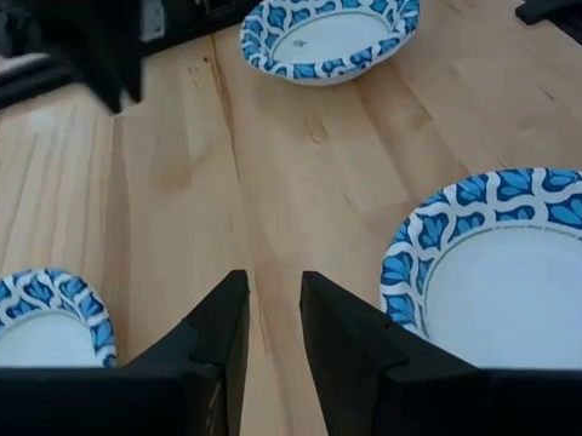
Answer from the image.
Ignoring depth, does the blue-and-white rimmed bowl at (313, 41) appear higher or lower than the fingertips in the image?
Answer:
higher
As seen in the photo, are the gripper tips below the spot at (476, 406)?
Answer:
no
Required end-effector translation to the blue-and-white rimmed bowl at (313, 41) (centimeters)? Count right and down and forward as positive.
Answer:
(+6.3, -9.6, +39.3)
